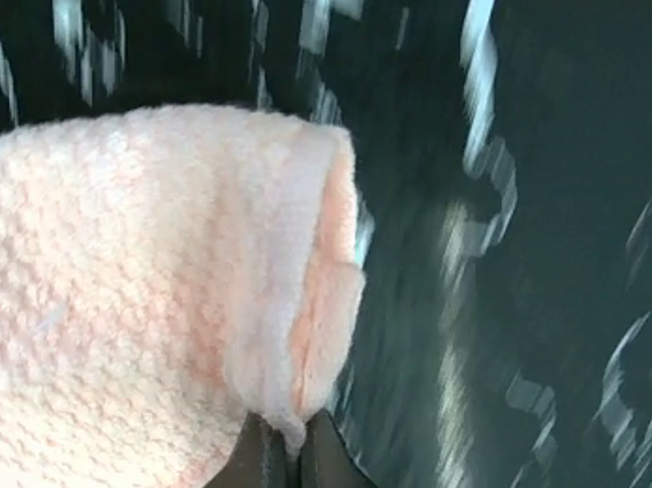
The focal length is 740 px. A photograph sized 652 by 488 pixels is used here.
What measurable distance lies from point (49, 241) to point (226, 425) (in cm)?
4.9

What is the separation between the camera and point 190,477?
144mm

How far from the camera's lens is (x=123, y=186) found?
139 millimetres

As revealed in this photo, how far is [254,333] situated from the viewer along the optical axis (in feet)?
0.435

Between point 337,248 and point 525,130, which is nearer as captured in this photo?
point 337,248

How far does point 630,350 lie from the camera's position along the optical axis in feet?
0.670

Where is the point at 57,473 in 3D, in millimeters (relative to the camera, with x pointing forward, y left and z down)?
(146, 56, 48)

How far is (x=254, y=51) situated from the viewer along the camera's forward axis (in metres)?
0.169

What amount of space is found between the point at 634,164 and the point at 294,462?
0.132 m

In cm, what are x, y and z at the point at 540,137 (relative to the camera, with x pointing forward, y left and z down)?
(18.9, -5.3, -2.6)

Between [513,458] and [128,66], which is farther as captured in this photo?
[513,458]

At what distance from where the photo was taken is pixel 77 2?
0.520 feet

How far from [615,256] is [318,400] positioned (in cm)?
10.6

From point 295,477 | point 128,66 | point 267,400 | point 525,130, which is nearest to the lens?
point 295,477

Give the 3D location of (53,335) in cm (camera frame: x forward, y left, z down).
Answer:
(14.3, 5.4, 1.8)

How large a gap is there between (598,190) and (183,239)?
0.371 ft

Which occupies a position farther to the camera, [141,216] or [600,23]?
[600,23]

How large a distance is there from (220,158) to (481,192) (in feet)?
0.250

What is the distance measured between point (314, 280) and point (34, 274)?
55 millimetres

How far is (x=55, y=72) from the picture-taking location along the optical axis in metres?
0.159

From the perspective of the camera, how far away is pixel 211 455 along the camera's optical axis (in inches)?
5.61

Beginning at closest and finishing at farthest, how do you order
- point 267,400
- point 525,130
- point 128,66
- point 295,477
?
1. point 295,477
2. point 267,400
3. point 128,66
4. point 525,130

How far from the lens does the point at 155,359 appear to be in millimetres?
142
